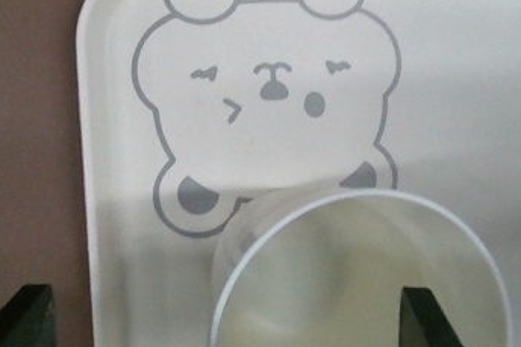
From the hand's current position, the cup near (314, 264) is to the right.
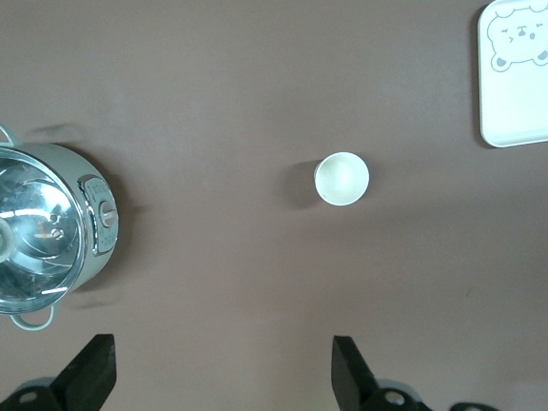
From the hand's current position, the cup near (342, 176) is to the right.
